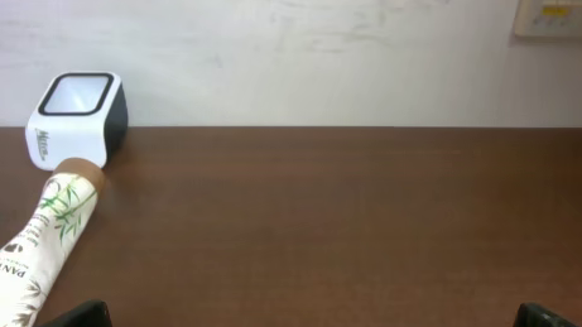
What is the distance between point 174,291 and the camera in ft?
1.090

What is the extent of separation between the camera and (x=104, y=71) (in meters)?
0.601

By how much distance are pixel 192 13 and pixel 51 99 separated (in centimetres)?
21.0

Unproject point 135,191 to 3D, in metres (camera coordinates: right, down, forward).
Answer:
(-0.175, 0.032, 0.470)

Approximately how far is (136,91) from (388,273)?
0.456m

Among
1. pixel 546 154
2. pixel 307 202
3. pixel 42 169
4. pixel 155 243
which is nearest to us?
pixel 155 243

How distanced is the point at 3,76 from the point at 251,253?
1.588 feet

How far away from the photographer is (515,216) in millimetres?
426

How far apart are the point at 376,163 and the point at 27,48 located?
507mm

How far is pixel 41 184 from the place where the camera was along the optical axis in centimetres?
48.1

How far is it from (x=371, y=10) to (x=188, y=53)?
264mm

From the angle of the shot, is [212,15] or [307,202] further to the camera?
[212,15]

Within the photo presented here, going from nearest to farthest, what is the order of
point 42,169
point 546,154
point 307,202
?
point 307,202 → point 42,169 → point 546,154

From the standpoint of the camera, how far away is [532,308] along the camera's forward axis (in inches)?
3.34

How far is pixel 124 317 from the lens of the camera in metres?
0.309

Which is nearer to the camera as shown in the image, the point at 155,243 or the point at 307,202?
the point at 155,243

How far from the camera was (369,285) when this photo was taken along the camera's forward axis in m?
0.337

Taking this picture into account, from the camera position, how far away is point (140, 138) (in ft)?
1.961

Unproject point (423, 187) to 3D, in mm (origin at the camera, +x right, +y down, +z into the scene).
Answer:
(158, 28, 479)

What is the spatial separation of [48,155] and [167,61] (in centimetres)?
20.2

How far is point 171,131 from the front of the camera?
2.026 ft

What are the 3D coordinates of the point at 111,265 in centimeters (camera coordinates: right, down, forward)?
(-15.5, 8.9, 36.0)

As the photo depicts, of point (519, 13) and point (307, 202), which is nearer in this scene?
point (307, 202)
